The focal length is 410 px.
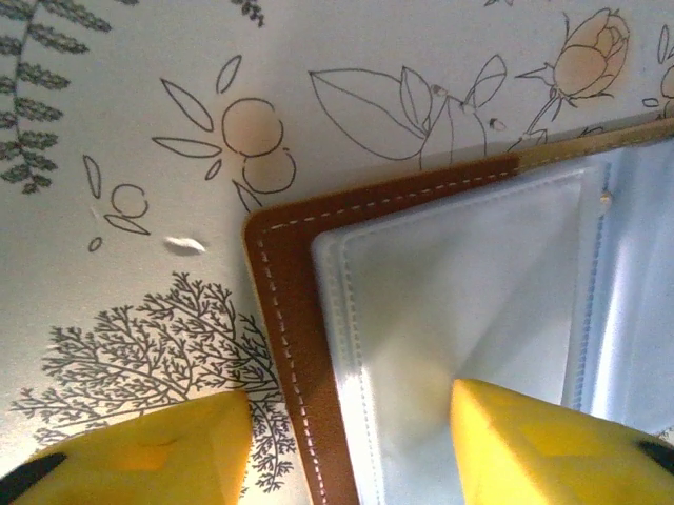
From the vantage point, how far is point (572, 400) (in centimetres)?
11.1

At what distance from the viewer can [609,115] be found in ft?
0.302

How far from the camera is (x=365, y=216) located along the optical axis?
3.06 inches

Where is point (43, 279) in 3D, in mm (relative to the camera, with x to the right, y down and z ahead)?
(-52, 5, 71)

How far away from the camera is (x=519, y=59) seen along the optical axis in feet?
0.267

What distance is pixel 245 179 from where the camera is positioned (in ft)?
0.244

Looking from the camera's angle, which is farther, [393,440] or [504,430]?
[393,440]

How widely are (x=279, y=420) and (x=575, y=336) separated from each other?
0.247ft

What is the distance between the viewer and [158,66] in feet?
0.212

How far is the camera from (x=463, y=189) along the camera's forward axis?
0.083 m

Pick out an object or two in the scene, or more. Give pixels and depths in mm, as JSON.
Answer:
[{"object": "pocket", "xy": [462, 295], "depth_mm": 83}]

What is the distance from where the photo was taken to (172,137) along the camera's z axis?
6.9 cm

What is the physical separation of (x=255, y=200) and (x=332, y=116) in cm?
2.1

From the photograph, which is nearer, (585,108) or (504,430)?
(504,430)

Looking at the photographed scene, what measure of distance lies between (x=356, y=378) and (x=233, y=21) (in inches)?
2.66

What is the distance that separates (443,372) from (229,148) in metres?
0.063

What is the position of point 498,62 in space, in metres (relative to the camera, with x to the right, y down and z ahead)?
(0.031, -0.038, 0.080)
